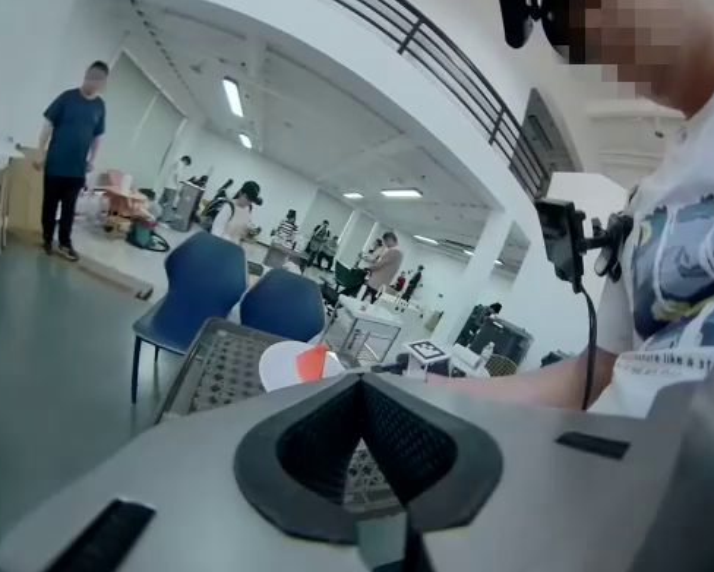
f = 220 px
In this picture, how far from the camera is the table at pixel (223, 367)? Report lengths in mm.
About 573 mm

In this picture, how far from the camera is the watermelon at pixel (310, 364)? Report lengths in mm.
About 344 mm

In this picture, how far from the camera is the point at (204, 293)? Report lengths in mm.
About 1042 mm

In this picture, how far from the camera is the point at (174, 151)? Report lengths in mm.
About 4007 mm

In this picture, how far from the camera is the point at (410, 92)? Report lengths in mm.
About 1560 mm

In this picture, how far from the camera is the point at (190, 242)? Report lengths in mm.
About 1003 mm

